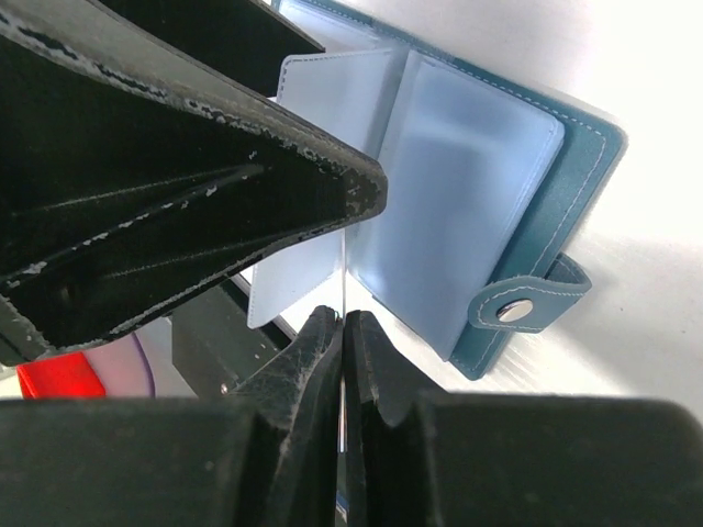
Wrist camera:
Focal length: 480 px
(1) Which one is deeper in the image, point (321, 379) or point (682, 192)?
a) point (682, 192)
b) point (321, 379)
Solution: a)
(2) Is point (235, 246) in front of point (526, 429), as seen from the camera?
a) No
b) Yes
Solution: a)
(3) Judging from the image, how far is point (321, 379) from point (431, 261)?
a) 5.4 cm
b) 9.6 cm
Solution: b)
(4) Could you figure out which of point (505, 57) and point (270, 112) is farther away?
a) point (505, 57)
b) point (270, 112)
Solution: a)
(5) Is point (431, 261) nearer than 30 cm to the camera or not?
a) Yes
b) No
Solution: a)
